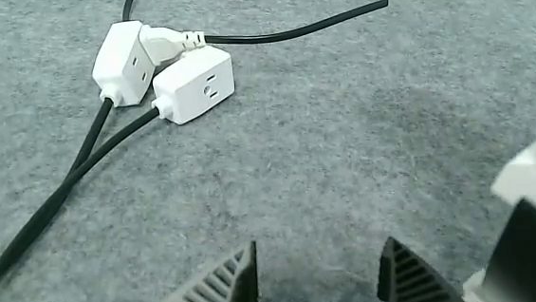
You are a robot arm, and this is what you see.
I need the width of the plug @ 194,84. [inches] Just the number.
1.3
